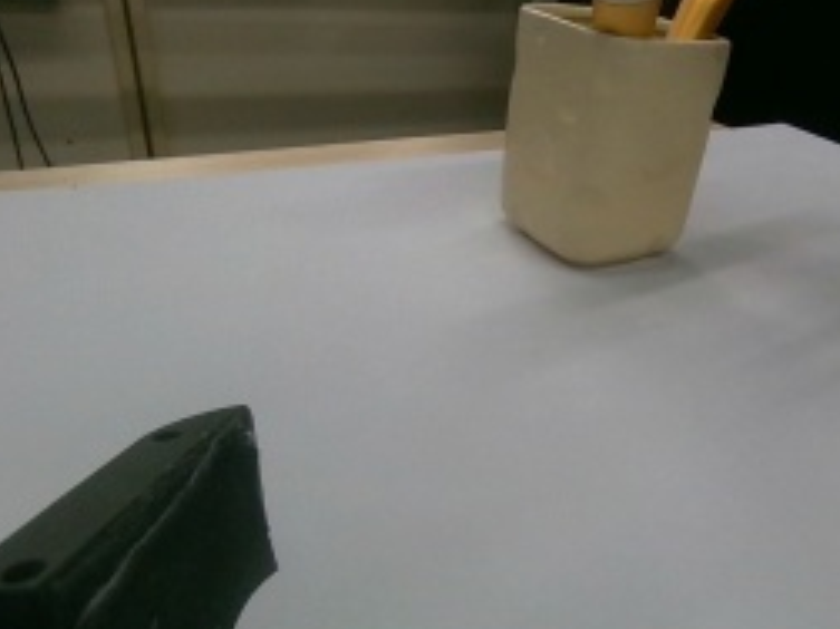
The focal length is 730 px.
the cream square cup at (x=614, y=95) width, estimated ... 9.6 centimeters.
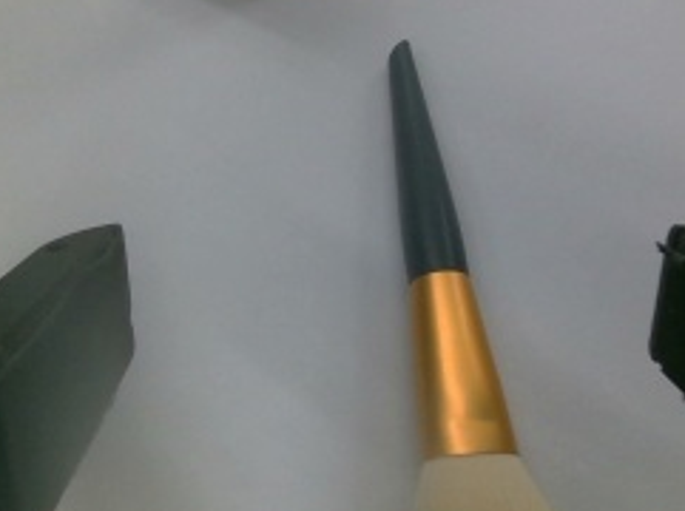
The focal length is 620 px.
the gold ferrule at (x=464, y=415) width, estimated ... 1.8 centimeters.
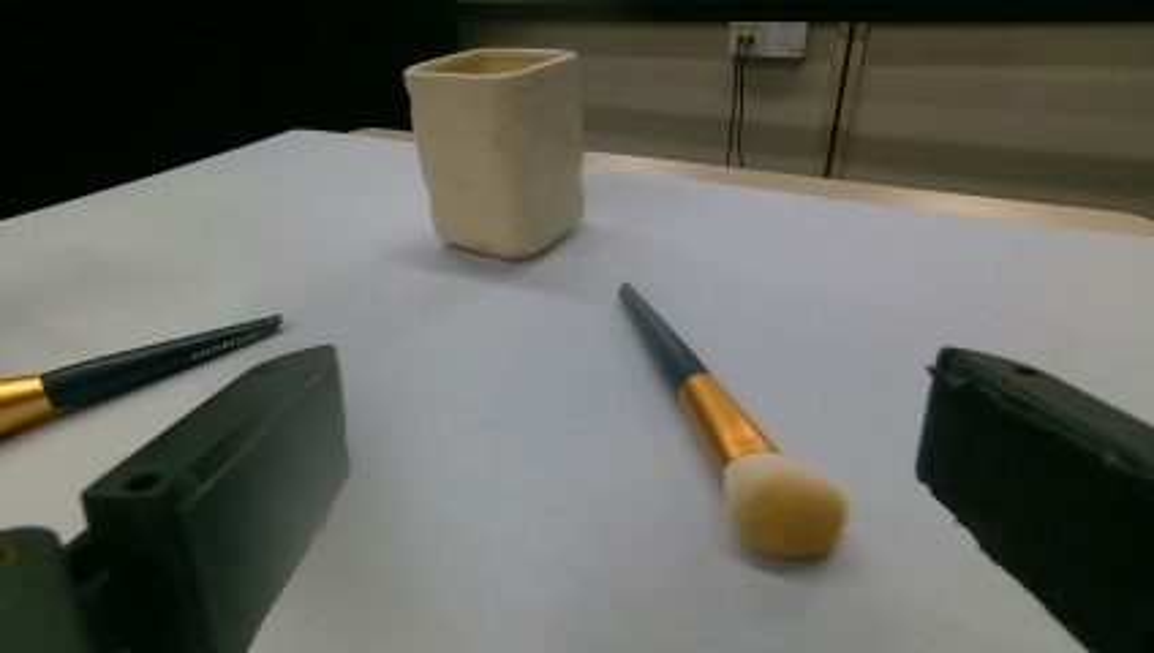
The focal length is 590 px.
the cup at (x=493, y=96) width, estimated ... 9.5 centimeters.
